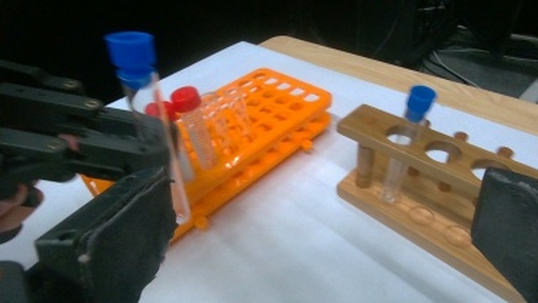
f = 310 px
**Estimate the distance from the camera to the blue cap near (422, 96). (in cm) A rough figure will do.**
19 centimetres

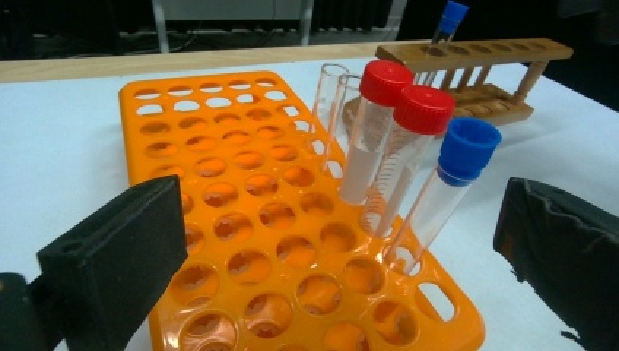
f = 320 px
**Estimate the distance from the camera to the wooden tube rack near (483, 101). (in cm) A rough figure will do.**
37 centimetres

